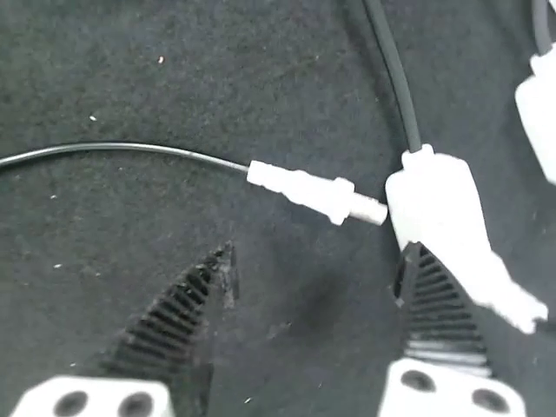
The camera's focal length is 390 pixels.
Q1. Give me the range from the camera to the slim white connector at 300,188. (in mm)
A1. I'd estimate 146 millimeters.

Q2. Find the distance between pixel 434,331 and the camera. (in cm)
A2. I'd estimate 8.7 centimeters.

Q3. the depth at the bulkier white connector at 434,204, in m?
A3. About 0.147 meters from the camera.

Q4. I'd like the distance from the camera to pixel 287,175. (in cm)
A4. 14.9 centimeters.

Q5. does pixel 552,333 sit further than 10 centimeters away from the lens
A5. yes

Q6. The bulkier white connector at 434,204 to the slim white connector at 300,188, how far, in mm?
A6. Approximately 50 millimeters.

